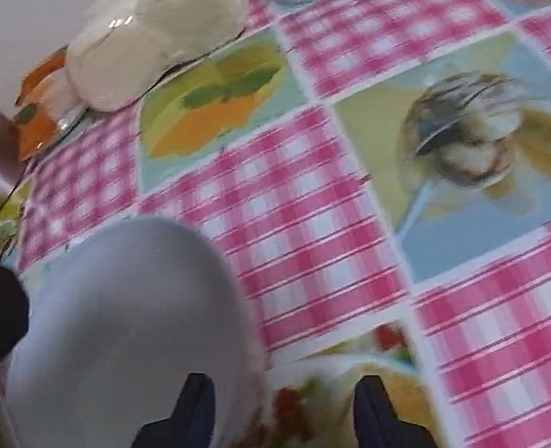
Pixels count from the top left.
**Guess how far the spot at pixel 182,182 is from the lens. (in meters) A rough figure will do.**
Approximately 0.25 m.

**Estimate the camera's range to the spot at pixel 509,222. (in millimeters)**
The depth is 155 mm.

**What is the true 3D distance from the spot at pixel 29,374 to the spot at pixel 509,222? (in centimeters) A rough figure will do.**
20 cm or so.

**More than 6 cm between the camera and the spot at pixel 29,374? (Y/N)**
Y

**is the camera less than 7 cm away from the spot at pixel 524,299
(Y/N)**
N

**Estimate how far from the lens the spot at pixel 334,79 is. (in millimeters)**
It's 240 mm away.

